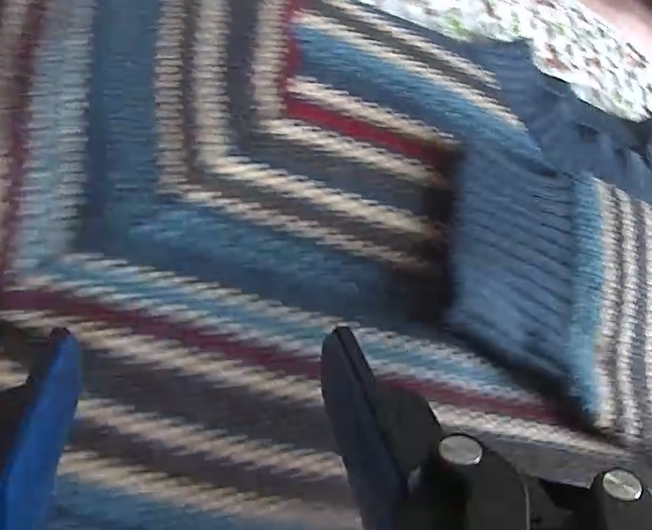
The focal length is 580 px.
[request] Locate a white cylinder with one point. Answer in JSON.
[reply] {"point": null}
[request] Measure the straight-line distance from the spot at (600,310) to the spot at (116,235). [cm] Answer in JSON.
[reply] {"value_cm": 21.6}
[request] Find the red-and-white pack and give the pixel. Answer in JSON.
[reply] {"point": null}
